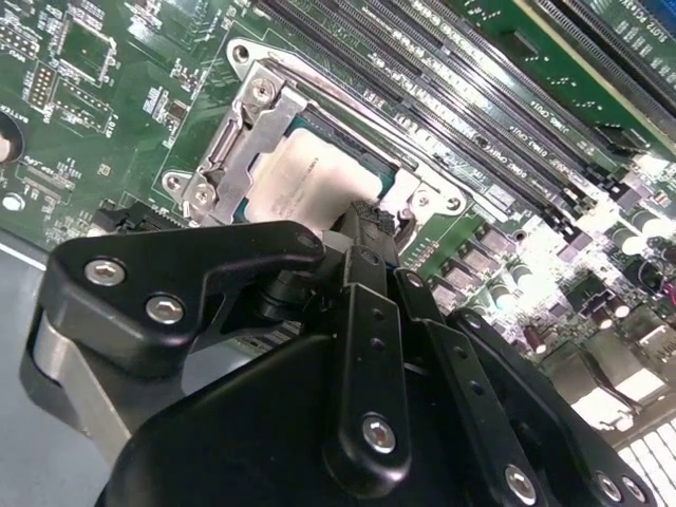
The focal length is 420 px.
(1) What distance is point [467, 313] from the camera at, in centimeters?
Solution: 12.2 cm
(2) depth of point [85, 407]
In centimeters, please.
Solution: 6.7 cm
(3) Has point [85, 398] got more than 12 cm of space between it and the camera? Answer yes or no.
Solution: no
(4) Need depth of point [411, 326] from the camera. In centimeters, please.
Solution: 10.5 cm
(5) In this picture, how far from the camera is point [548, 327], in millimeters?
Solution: 191 mm
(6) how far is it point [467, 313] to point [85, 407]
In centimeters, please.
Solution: 9.6 cm
